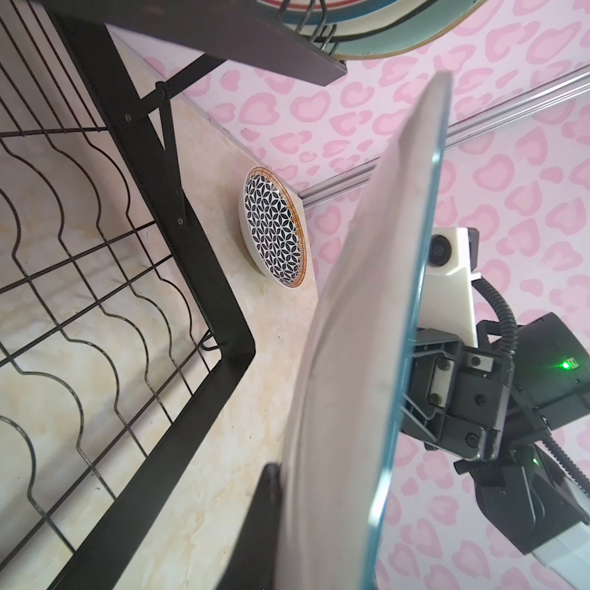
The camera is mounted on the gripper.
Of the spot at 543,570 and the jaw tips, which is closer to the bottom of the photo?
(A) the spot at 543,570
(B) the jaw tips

(A)

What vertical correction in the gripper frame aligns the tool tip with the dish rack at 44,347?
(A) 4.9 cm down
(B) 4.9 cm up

(A)

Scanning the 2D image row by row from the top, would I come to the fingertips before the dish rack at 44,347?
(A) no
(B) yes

(A)

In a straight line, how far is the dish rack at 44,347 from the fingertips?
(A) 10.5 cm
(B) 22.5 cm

(B)

